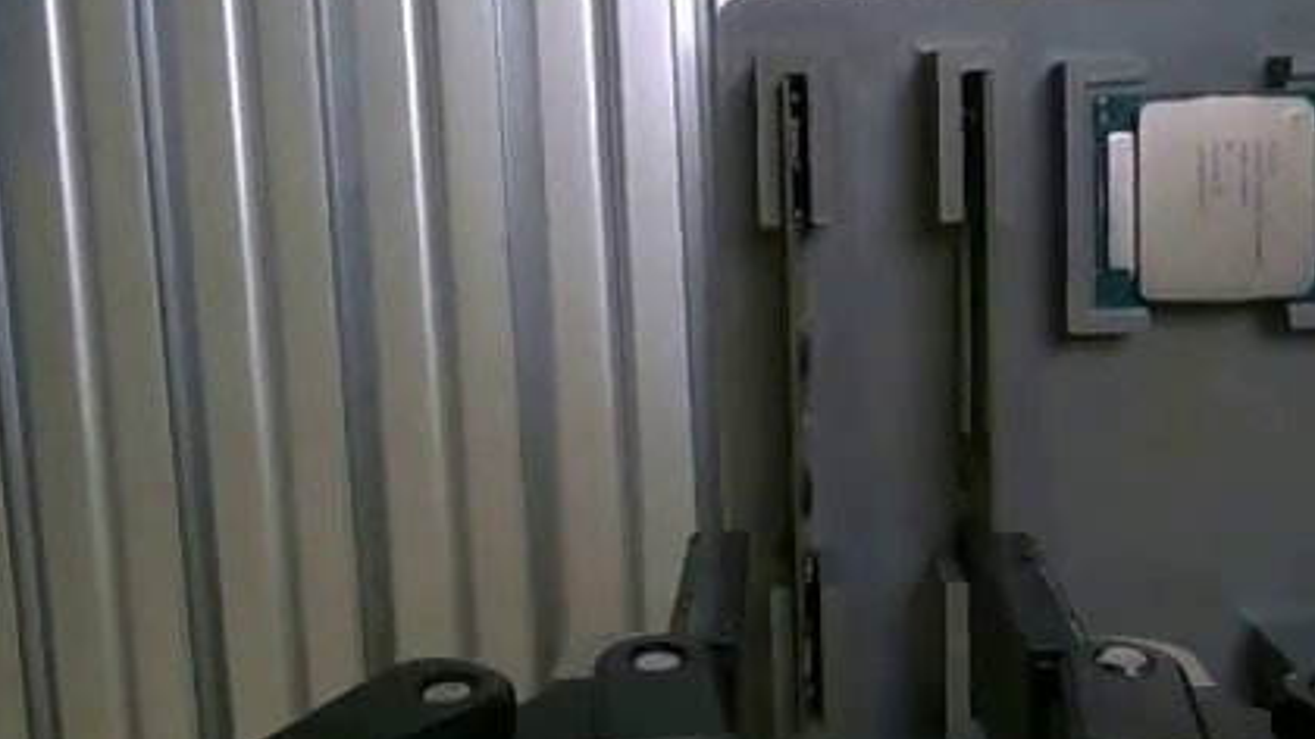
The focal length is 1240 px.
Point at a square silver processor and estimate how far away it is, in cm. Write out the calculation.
Pixel: (1225, 161)
Endpoints: (1228, 98), (1228, 302)
Span in pixels = 302 - 98 = 204 px
True span ≈ 4.3 cm
Depth = focal length * true span / span in pixels = 1240 * 4.3 / 204 = 26.1 cm
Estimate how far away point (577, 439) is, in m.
0.28
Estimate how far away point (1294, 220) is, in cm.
25.7
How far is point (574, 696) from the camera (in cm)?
10.8
